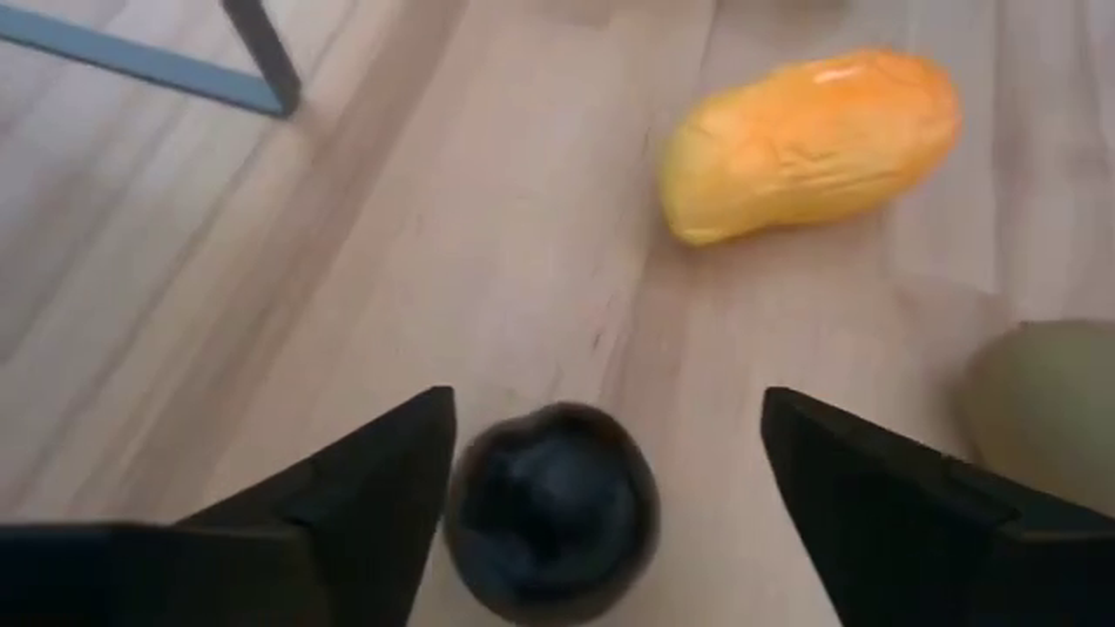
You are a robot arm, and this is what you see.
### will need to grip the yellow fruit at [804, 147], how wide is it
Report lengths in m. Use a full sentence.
The span of the yellow fruit at [804, 147] from edge to edge is 0.055 m.

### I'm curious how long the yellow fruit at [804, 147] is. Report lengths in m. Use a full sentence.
The length of the yellow fruit at [804, 147] is about 0.110 m.

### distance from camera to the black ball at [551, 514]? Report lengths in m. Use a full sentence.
The estimated depth of the black ball at [551, 514] from the camera is 0.133 m.

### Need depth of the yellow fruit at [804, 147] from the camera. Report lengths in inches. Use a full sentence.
Seen from the camera, the yellow fruit at [804, 147] lies at a depth of 7.3 in.

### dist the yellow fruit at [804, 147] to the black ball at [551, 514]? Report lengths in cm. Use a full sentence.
Between the yellow fruit at [804, 147] and the black ball at [551, 514], the distance is 14.3 cm.

